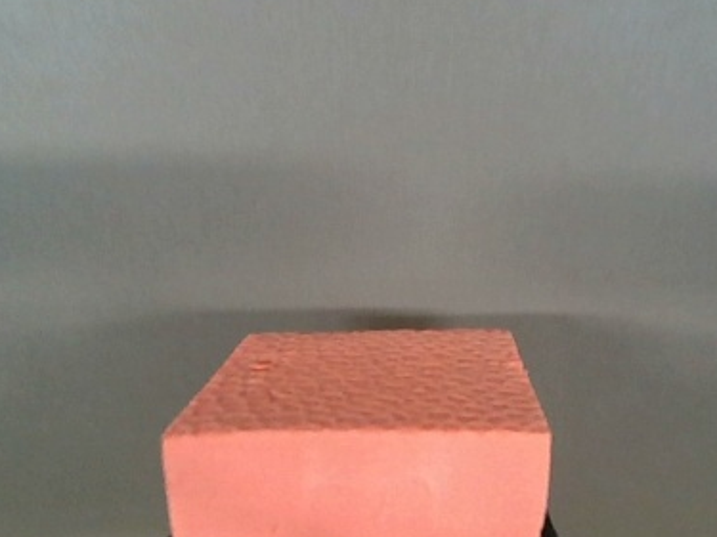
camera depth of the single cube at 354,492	11.1 cm
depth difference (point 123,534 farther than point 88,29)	3.9 cm
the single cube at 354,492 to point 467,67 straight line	12.3 cm
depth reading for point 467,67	19.3 cm
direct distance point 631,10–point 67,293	17.5 cm
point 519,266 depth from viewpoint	20.5 cm
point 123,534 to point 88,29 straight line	15.1 cm
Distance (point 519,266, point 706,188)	5.5 cm
